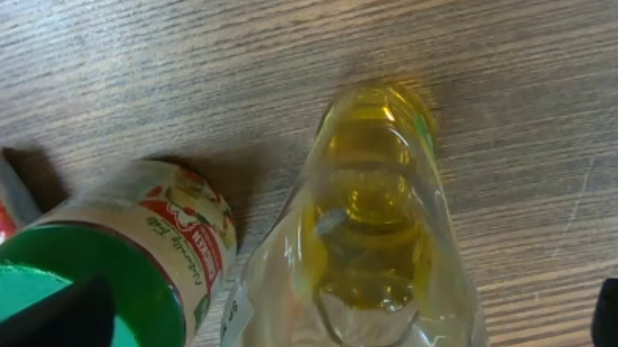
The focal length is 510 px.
<question>Along the gripper's pointing direction, how far is the fingertip plane from the green-lidded jar at (142, 233)? Report lengths in centimetres. Just the number.</question>
<answer>5.6</answer>
<question>Does the green-lidded jar at (142, 233) lie on the left-hand or right-hand side of the gripper?</question>
<answer>left</answer>
